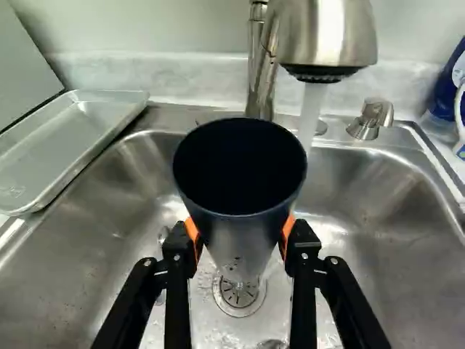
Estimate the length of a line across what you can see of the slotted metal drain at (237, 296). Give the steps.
Actual size ≈ 10.0 cm
Endpoints: (213, 294), (263, 300)
Apparent size = √((263 − 213)² + (300 − 294)²) = 50 px
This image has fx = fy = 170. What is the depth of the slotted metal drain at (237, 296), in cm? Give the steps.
Distance from the camera = focal length × actual size ÷ apparent size = 170 × 10.0 ÷ 50 = 34.0 cm
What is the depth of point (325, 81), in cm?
9.0
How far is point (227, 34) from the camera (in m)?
0.33
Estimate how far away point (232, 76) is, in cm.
36.8
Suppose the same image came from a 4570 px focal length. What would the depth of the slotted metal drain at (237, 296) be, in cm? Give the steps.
Distance from the camera = focal length × actual size ÷ apparent size = 4570 × 10.0 ÷ 50 = 914.0 cm
